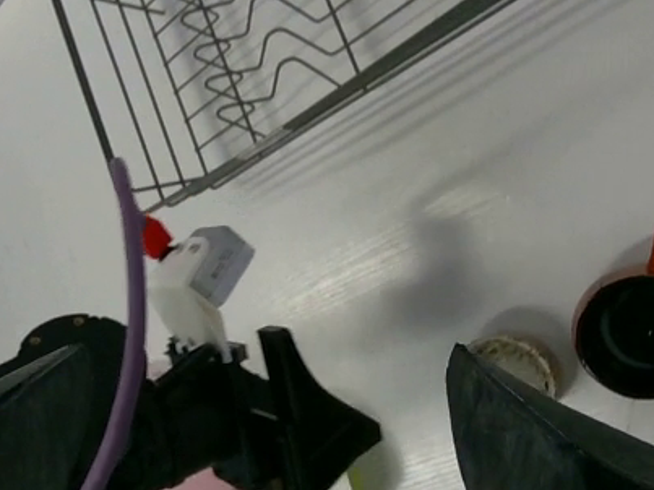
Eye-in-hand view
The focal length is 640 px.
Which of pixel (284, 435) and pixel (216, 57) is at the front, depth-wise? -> pixel (284, 435)
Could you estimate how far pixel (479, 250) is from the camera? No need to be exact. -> 48 centimeters
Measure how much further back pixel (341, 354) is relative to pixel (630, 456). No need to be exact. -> 46 centimeters
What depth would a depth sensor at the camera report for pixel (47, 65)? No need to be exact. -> 72 centimeters
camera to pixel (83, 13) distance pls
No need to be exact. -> 69 centimeters
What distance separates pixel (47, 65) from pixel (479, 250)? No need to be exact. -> 54 centimeters
